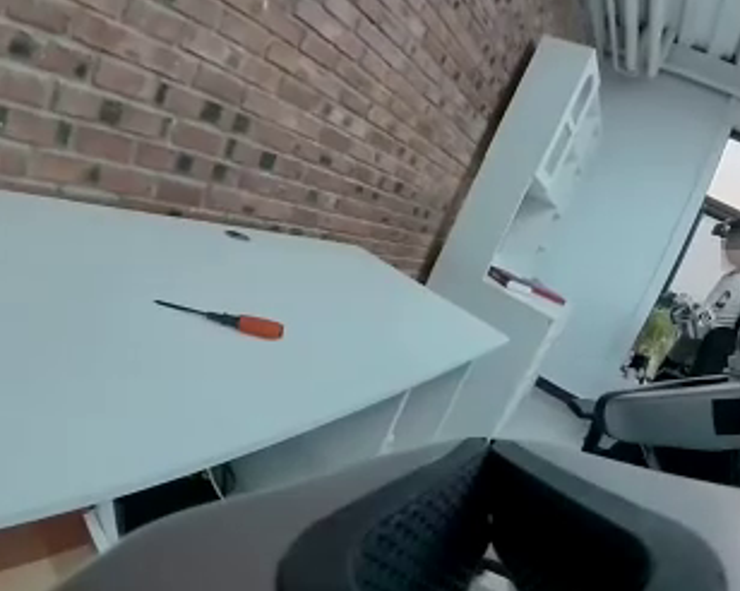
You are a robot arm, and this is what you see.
**Question:** Of pixel <388, 287> and pixel <493, 412>, which sits deeper in the scene?
[A] pixel <493, 412>
[B] pixel <388, 287>
**Answer:** A

**Question:** Taking 4 ft as the threshold, is pixel <512, 306> beyond it from the camera?
[A] No
[B] Yes
**Answer:** B

**Question:** What's the distance to pixel <599, 145> from the camera position?
[A] 7.1 ft
[B] 13.9 ft
**Answer:** A

